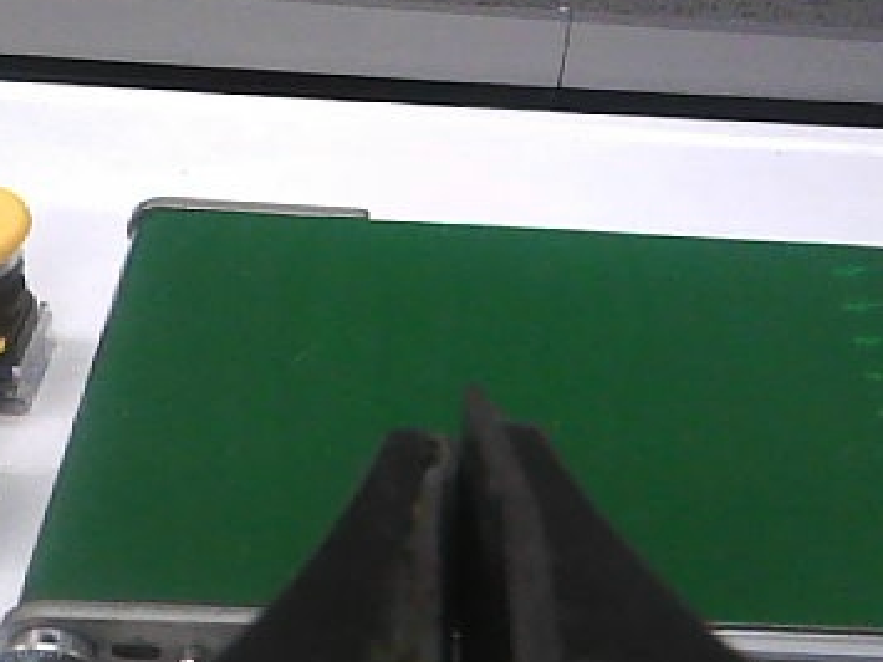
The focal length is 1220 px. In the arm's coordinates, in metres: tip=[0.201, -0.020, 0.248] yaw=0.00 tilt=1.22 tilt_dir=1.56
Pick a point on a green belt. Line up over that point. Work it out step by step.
Green belt: pixel (650, 406)
Spot straight below the gripper: below the picture
Error right in the picture ≈ 0.074 m
Error up in the picture ≈ 0.175 m
Picture right, in the arm's axes = (cos(yaw), sin(yaw)) = (cos(0.00), sin(0.00)) = (1.000, 0.000)
Picture up, in the arm's axes = (-sin(yaw), cos(yaw)) = (0.000, 1.000)
Move = error right × picture right + error up × picture up = 0.074 × (1.000, 0.000) + 0.175 × (0.000, 1.000) = (0.074, 0.175) m
New position = tip + move = (0.201, -0.020) + (0.074, 0.175) = (0.275, 0.155) m
Length of the move = √(0.074² + 0.175²) = 0.190 m
Lined up before moving (within 0.02 m)? 0.190 ≥ 0.02, so no
